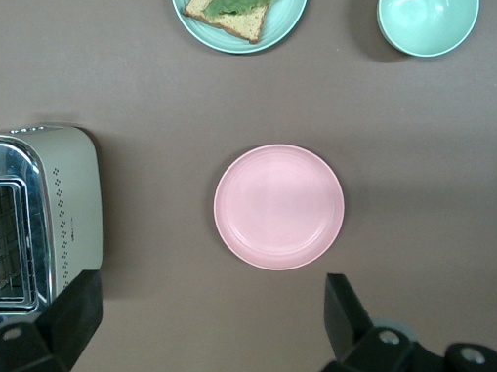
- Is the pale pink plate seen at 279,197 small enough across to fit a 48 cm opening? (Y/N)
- Y
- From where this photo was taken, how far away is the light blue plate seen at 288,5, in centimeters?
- About 55.3 cm.
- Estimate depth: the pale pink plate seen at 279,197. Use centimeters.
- The depth is 59.4 cm.
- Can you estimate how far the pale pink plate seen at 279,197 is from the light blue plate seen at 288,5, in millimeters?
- 290 mm
